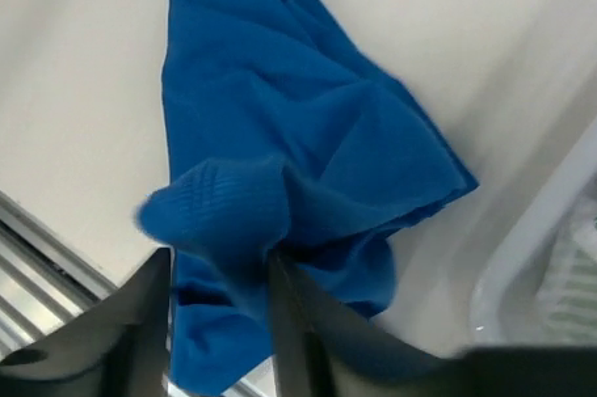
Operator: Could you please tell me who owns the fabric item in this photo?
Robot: I'm sorry, but the photo can't tell me who owns it.
Operator: Along the viewing direction, how far away is the white basket at <549, 227>?
Robot: 23.4 centimetres
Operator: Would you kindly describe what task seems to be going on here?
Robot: It looks like the gripper is picking up or moving a piece of cloth, perhaps to sort or fold it.
Operator: How much left-right adjustment before the fingers are lined up with the white basket at <549, 227>?
Robot: right 15.1 centimetres
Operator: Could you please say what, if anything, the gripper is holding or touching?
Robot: The gripper appears to be gripping a piece of blue fabric.
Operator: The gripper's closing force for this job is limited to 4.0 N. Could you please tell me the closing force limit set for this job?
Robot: It is 4.0 N.
